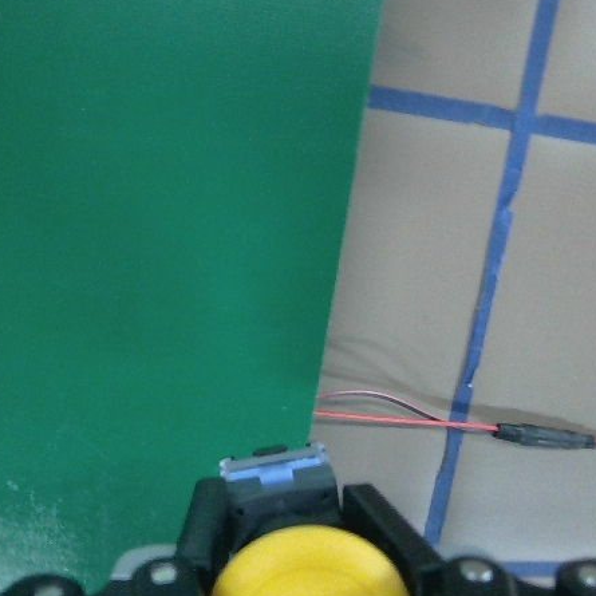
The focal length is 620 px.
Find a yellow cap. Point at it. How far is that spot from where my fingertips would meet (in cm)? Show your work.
Where the fingertips would meet: at (286, 515), depth ≈ 16.0 cm
Yellow cap: at (306, 568), depth ≈ 11.3 cm
Forward = object depth − fingertip depth = 11.3 − 16.0 = -4.7 cm
Right of the fingertips ≈ 0.0 cm
Down from the fingertips ≈ -0.7 cm
Total distance = √(forward² + right² + down²) = √((-4.7)² + 0.0² + (-0.7)²) = 4.8 cm
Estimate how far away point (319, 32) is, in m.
0.194
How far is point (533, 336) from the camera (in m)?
0.310
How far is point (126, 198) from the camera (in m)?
0.199
